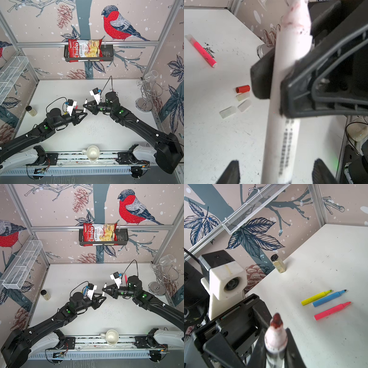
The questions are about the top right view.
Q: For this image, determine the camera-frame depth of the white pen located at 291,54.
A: 6.4cm
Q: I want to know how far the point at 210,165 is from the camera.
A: 30.3cm
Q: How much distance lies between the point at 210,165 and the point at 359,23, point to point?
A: 31.8cm
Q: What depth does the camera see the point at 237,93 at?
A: 44.0cm
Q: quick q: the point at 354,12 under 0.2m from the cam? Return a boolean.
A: True
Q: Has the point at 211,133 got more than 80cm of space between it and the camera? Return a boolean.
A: False
